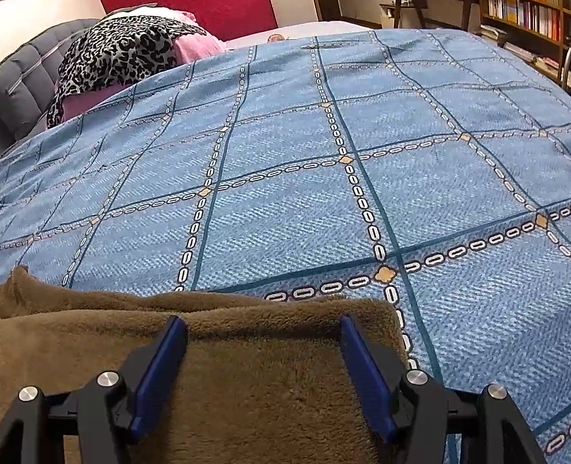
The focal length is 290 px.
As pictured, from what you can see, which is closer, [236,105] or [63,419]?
[63,419]

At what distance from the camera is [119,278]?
7.97 inches

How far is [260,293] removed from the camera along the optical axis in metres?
0.169

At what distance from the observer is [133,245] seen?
0.747ft

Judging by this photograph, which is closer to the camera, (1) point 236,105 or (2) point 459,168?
(2) point 459,168

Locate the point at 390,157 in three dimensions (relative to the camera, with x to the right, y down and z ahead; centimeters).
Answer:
(9.2, -6.5, 24.1)

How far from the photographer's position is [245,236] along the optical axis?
0.209 m

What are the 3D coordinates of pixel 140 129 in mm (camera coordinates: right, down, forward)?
(-240, -177, 429)

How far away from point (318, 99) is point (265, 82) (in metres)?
0.130

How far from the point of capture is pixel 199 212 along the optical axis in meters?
0.242

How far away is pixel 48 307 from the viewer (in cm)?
14.8

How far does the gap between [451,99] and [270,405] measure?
0.382 m

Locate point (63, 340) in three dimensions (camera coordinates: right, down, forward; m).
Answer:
(-0.119, 0.058, 0.116)

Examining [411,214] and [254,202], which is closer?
[411,214]

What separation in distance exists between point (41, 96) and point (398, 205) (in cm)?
179.0

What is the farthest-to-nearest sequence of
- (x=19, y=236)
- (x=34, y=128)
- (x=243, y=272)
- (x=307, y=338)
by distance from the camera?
1. (x=34, y=128)
2. (x=19, y=236)
3. (x=243, y=272)
4. (x=307, y=338)

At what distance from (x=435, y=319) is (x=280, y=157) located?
202 millimetres

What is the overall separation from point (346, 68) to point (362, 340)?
448 millimetres

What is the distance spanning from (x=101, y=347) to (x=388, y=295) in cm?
15.0

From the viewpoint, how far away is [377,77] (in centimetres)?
38.2

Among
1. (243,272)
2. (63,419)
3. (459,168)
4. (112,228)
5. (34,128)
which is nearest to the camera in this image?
(63,419)

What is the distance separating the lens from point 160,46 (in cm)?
80.5

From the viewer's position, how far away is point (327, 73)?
41.5 centimetres
